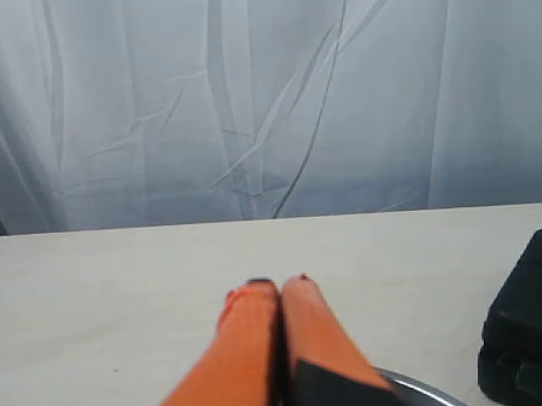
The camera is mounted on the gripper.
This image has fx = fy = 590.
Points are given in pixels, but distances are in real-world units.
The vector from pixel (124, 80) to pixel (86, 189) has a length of 14.9 cm.
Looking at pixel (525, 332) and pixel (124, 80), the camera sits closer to pixel (525, 332).
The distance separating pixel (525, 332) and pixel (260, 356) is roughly 35.5 cm.
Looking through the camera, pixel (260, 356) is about 8.8 cm away.
